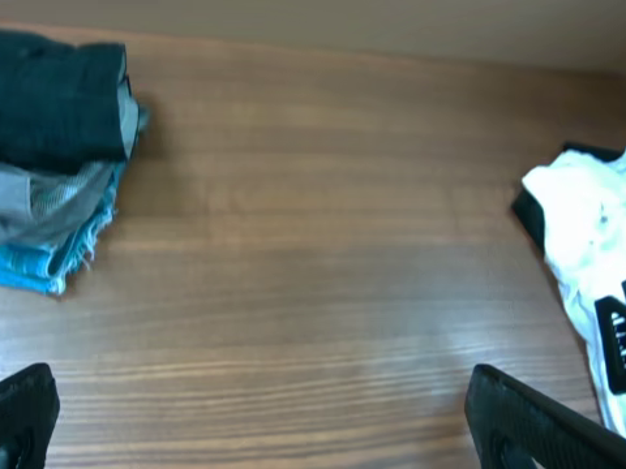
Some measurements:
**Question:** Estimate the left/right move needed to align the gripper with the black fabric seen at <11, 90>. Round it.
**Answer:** left: 23 centimetres

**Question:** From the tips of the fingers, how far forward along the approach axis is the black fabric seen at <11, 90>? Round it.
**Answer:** roughly 32 centimetres

